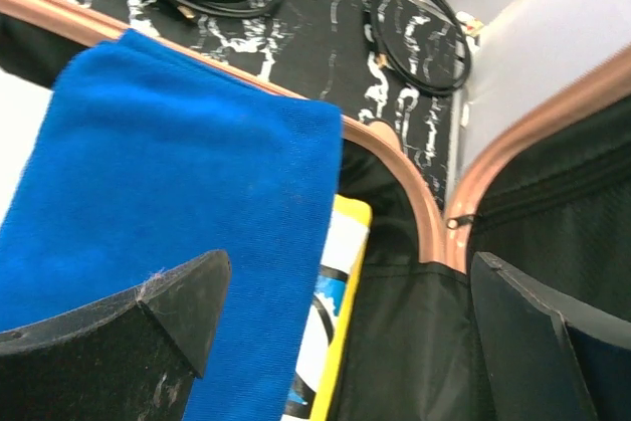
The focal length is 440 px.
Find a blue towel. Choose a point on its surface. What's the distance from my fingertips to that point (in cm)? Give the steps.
Where the fingertips would meet: pixel (346, 261), depth: about 14.9 cm
Blue towel: pixel (183, 165), depth: about 22.9 cm
Ahead = object depth - fingertip depth = 22.9 - 14.9 = 8.0 cm
Right of the fingertips: about -9.0 cm
Down from the fingertips: about -4.1 cm
Total distance = sqrt(ahead^2 + right^2 + down^2) = sqrt(8.0^2 + (-9.0)^2 + (-4.1)^2) = 12.7 cm
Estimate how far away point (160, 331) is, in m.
0.10
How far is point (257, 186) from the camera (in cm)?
24.3
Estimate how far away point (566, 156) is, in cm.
28.4
